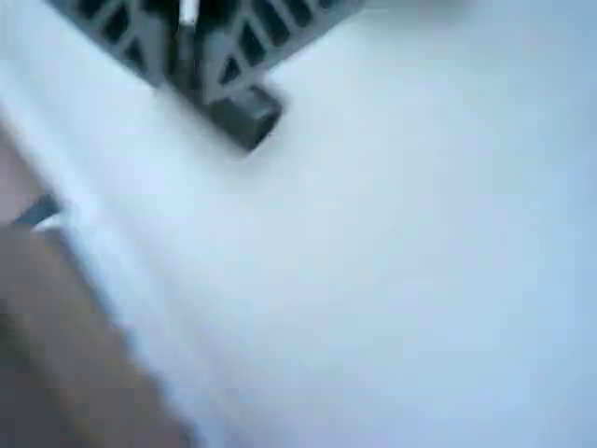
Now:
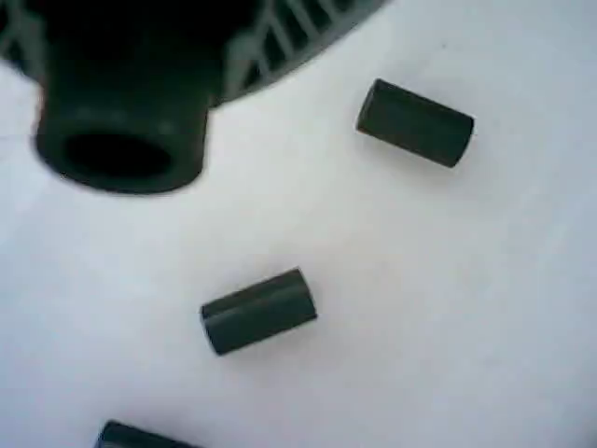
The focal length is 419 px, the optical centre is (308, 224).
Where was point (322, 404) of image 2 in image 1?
out of view
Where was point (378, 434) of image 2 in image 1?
out of view
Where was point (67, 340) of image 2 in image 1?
out of view
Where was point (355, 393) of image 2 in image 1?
out of view
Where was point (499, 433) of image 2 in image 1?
out of view
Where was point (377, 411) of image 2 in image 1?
out of view
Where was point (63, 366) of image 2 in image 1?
out of view
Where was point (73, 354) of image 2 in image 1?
out of view
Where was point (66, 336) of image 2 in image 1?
out of view
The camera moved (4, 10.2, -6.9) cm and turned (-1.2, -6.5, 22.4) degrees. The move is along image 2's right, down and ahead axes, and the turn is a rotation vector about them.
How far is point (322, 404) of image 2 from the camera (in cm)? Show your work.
Match in image 1: out of view, so can't triangulate
Depth by eye ≈ 30.3 cm
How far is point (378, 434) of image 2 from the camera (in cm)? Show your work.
Match in image 1: out of view, so can't triangulate
Depth by eye ≈ 30.4 cm
